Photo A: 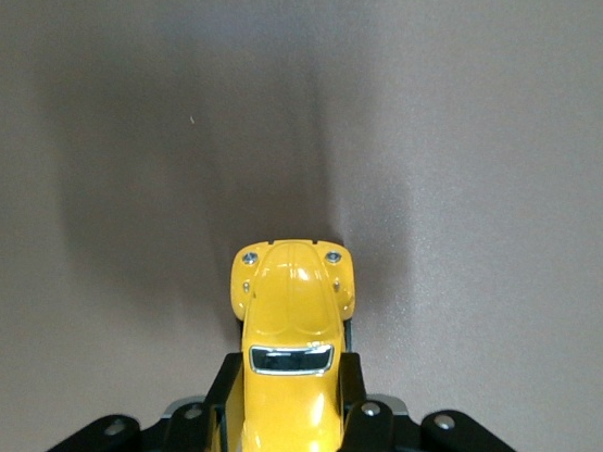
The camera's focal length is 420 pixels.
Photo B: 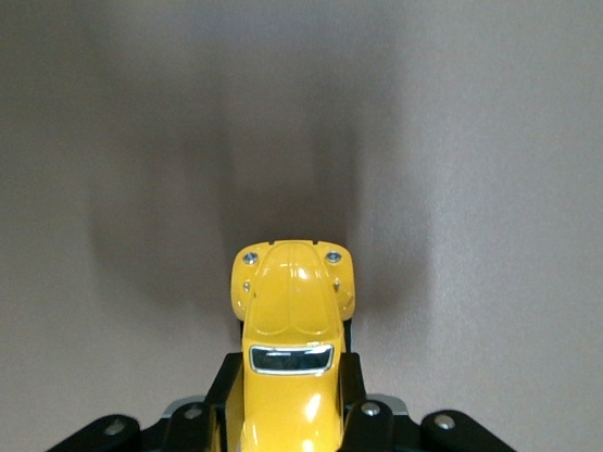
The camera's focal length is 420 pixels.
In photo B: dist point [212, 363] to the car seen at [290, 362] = 2.1 inches
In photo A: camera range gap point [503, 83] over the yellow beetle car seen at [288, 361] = 0.8 inches
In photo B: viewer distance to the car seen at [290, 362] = 5.5 inches
